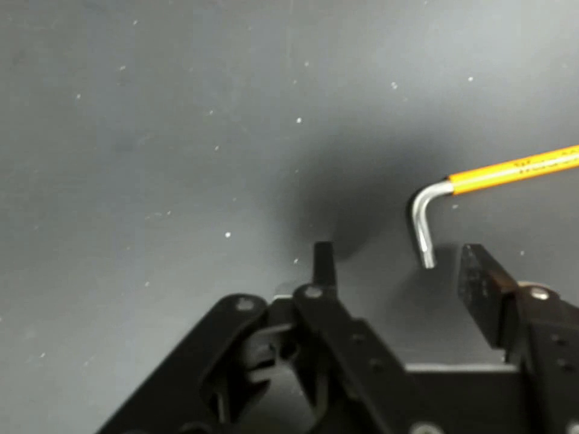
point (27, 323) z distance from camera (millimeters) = 212
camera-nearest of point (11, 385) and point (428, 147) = point (428, 147)
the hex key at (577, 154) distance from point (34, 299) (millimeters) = 242
